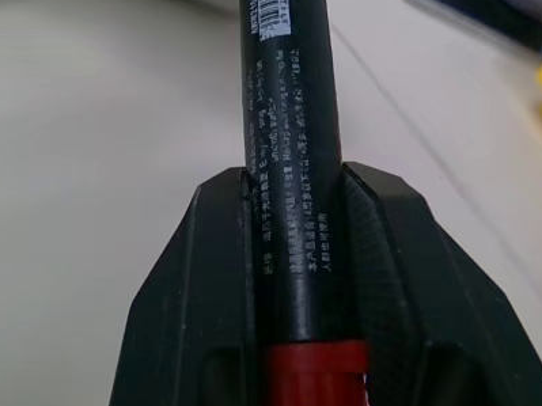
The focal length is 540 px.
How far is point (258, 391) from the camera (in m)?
0.077
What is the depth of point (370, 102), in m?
0.312
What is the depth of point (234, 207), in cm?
7.9
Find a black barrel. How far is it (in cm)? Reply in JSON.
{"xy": [304, 293], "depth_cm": 7.8}
